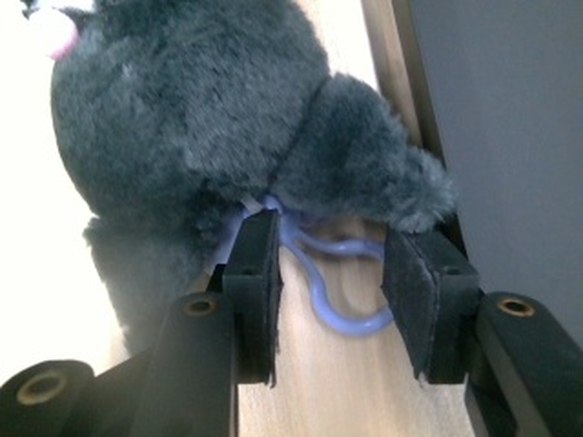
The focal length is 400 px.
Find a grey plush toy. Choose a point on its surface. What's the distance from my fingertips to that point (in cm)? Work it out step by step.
Where the fingertips would meet: at (329, 248), depth ≈ 11.2 cm
Grey plush toy: at (208, 119), depth ≈ 8.6 cm
Ahead = object depth - fingertip depth = 8.6 - 11.2 = -2.6 cm
Right of the fingertips ≈ -2.8 cm
Down from the fingertips ≈ -3.0 cm
Total distance = √(ahead² + right² + down²) = √((-2.6)² + (-2.8)² + (-3.0)²) = 4.9 cm
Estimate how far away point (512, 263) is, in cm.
10.7
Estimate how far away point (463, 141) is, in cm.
11.1
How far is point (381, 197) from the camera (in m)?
0.091
